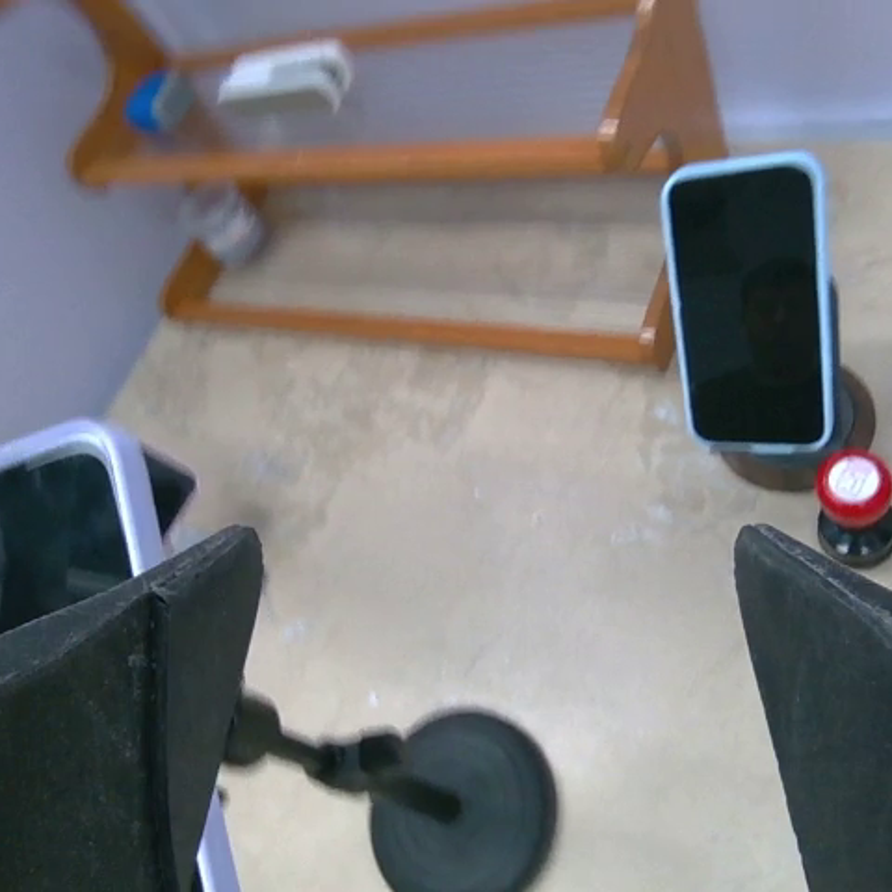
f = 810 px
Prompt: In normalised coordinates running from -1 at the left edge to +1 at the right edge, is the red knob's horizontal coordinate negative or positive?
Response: positive

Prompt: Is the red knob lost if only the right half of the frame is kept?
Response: no

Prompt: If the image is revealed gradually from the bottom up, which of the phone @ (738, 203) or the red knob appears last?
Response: the phone

